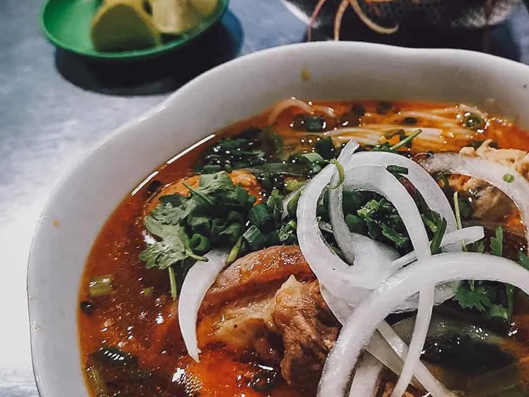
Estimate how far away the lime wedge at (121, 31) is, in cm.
40.3
